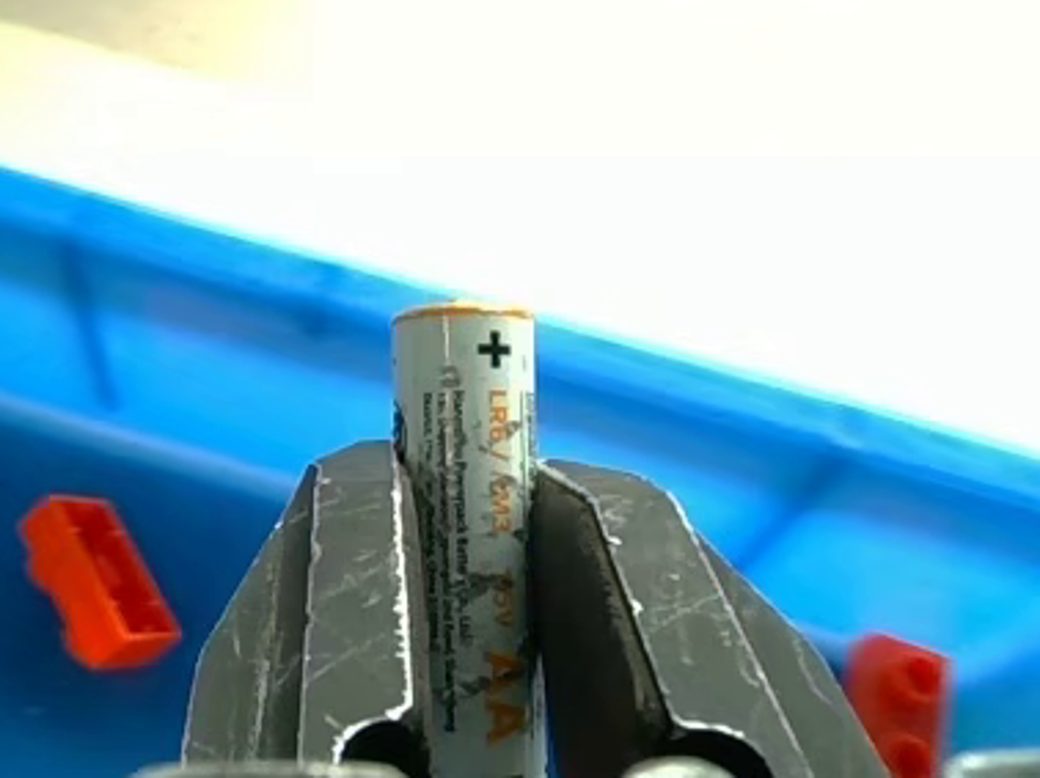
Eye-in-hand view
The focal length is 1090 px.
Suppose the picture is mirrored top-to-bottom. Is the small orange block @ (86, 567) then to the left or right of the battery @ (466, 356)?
left

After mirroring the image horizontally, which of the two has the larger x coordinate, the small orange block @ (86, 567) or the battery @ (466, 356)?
the small orange block

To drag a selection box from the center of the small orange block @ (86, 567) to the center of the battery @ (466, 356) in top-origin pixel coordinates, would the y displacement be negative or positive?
negative

